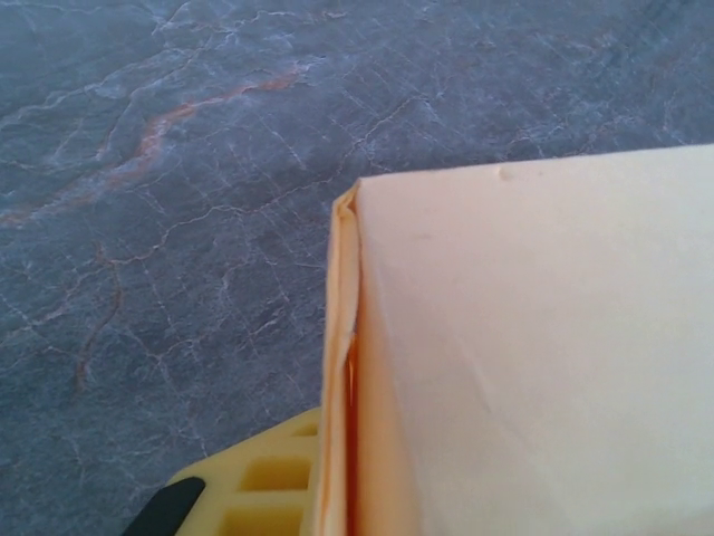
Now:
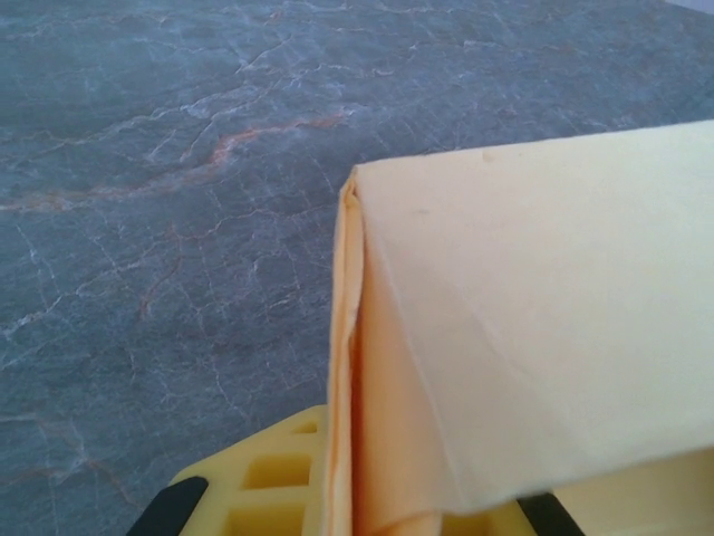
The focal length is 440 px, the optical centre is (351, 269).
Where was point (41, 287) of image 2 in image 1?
out of view
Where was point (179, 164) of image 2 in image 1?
[96, 164]
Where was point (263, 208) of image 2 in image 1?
[221, 203]
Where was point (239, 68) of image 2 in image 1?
[155, 28]
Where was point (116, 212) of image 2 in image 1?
[17, 244]
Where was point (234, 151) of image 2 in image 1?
[169, 135]
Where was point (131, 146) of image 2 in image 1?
[22, 149]
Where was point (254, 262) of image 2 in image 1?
[223, 278]
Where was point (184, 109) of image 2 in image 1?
[90, 90]
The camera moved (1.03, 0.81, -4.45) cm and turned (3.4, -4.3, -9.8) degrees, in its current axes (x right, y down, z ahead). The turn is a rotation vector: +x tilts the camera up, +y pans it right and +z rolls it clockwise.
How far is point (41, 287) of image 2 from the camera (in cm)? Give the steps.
Match in image 1: out of view, so can't triangulate
Depth ≈ 15.9 cm
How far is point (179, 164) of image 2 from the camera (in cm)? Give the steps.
Match in image 1: (96, 164)
Lens distortion: small
Without the rotation = (96, 164) rotated by (-3.4, 4.3, 9.8) degrees = (159, 158)
Shift in x = 159 - 179 = -20 px
Pixels from centre = 159 - 351 = -192 px
Depth = (focal length * move right - pixels from centre * move ahead) / shift = (440 * 1.03 - (-192) * (-4.45)) / (-20) = (453.2 - 854.4) / (-20) = -401.2 / (-20) = 20.1 cm
